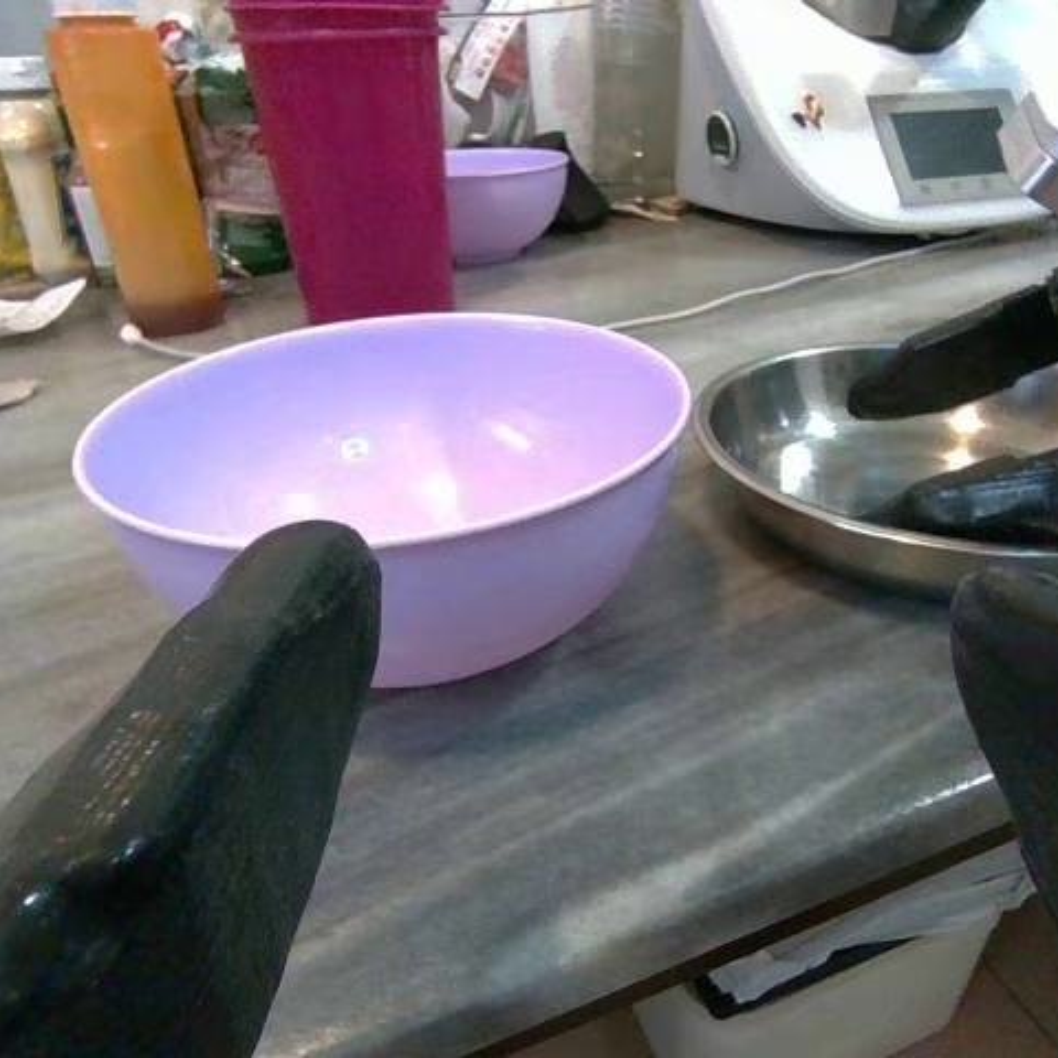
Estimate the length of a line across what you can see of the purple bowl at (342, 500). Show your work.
Actual size: about 12.0 cm
Edges: (87, 500), (664, 500)
Size in the image = 664 - 87 = 577 px
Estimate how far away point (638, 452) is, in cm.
24.5
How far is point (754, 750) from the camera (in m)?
0.198
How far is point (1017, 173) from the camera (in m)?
0.215
